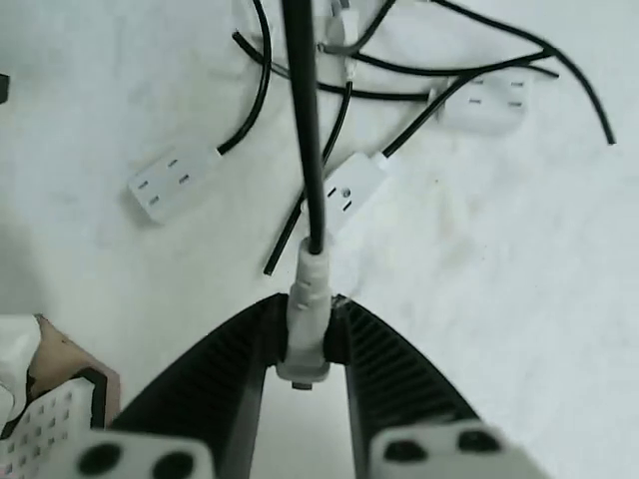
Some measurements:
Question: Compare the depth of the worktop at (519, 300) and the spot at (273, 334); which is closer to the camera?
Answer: The spot at (273, 334)

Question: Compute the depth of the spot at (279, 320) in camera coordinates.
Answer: 11.9 cm

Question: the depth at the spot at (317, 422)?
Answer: 25.7 cm

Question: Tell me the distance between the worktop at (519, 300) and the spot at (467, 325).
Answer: 3.3 cm

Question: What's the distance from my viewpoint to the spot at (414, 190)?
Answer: 27.0 cm

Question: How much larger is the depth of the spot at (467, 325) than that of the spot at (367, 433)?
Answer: 17.8 cm

